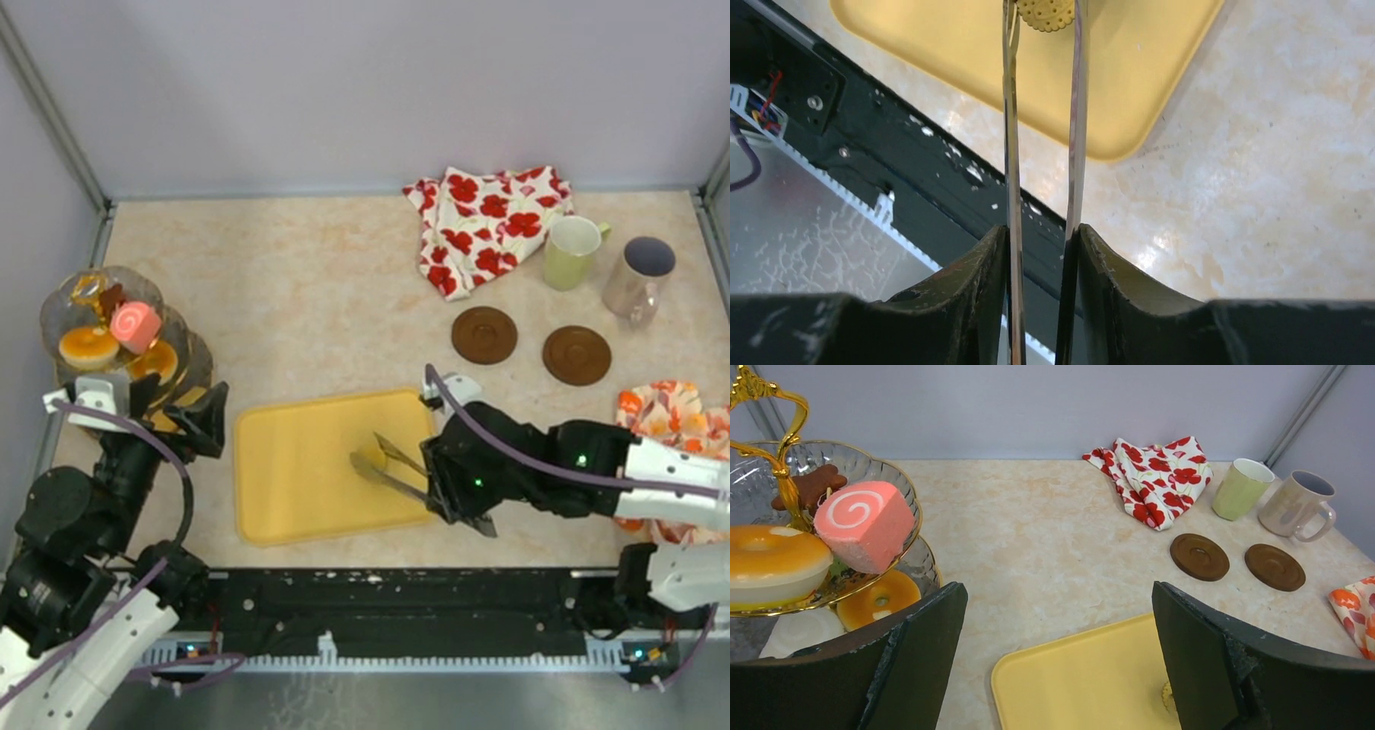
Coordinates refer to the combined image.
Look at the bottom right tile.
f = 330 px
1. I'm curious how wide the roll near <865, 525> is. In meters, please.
approx. 0.058 meters
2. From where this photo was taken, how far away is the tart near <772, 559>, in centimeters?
approx. 18.1 centimeters
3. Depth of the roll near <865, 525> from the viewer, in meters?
approx. 0.208 meters
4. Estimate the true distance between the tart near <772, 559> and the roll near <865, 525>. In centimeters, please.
approx. 5.0 centimeters
